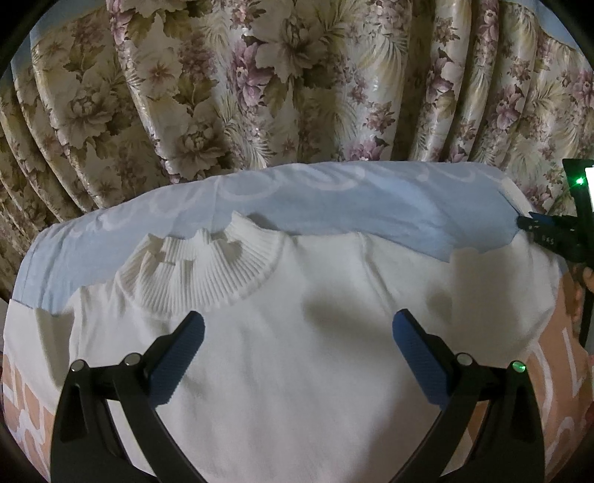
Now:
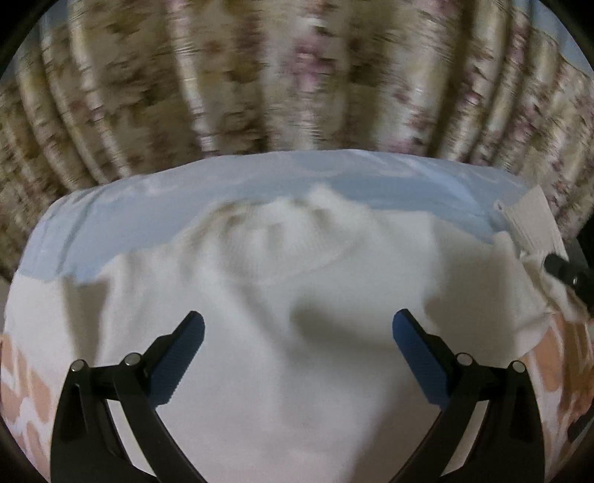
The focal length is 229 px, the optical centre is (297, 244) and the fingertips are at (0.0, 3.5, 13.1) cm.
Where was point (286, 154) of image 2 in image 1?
[222, 177]
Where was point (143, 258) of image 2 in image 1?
[95, 293]
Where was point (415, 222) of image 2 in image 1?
[340, 246]
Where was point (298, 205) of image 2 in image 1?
[215, 238]
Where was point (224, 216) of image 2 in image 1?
[152, 252]
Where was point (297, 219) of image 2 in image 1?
[210, 254]
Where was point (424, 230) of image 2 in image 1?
[352, 255]
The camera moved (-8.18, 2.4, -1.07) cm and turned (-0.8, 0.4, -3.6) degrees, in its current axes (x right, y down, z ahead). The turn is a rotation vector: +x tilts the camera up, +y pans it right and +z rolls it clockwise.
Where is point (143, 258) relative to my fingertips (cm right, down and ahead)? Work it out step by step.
Same point in image 1: (95, 293)
Lens distortion: too large to triangulate
Estimated depth ≈ 18.6 cm
Right of the camera ≈ -15.0 cm
Down from the camera ≈ 1.4 cm
From the fingertips = (right, down, depth) − fingertips = (-15.0, 1.4, 18.6) − (0.0, 3.5, 13.1) = (-15.0, -2.1, 5.5) cm
Is that point where the fingertips would close? no
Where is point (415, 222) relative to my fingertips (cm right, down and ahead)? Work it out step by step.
Same point in image 1: (340, 246)
Lens distortion: too large to triangulate
Estimated depth ≈ 20.7 cm
Right of the camera ≈ 11.9 cm
Down from the camera ≈ -2.1 cm
From the fingertips = (right, down, depth) − fingertips = (11.9, -2.1, 20.7) − (0.0, 3.5, 13.1) = (11.9, -5.6, 7.6) cm
Is that point where the fingertips would close? no
